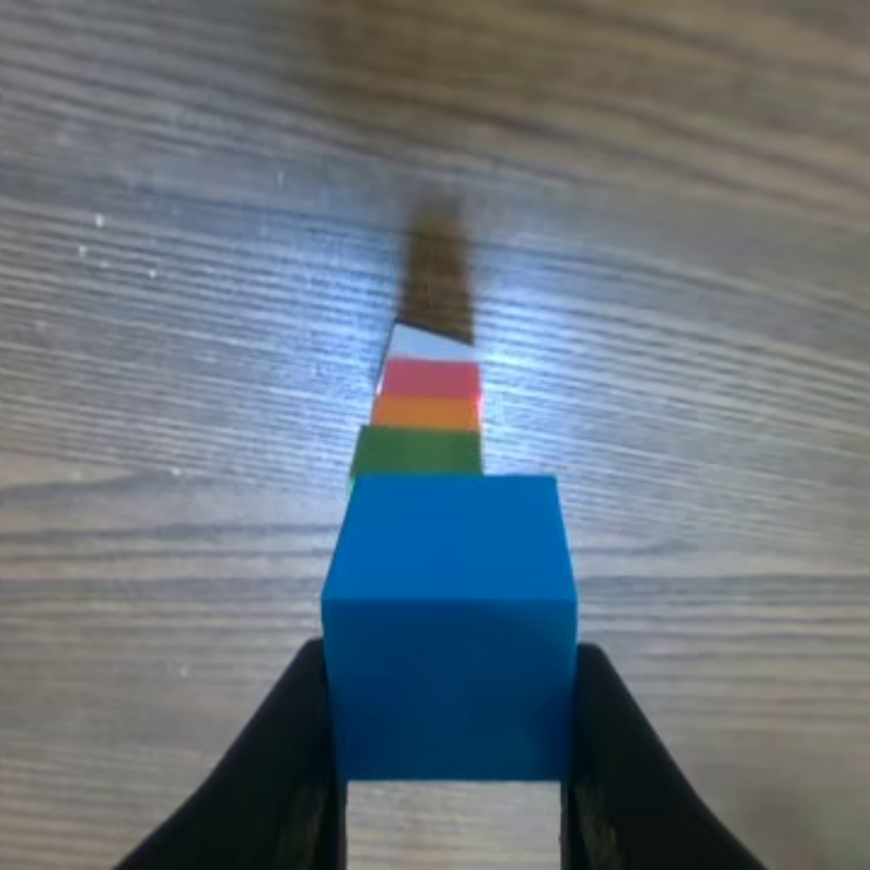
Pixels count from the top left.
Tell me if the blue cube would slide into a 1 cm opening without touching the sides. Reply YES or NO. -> NO
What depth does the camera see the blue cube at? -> 8.0 cm
